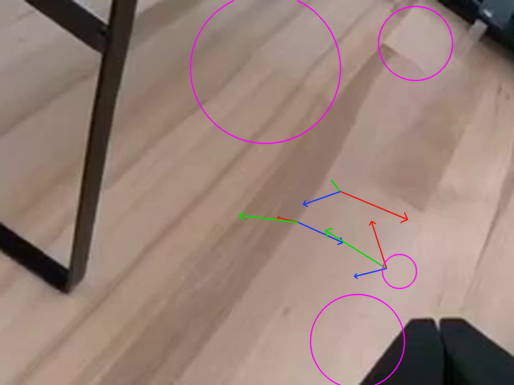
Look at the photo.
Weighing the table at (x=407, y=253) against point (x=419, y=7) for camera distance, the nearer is the table at (x=407, y=253).
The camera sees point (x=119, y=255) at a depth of 34.1 cm.
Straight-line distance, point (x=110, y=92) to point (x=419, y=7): 43.6 cm.
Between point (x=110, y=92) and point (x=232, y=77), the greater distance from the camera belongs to point (x=232, y=77).
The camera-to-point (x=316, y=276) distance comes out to 37.0 cm.
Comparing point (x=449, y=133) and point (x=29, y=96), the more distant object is point (x=449, y=133).
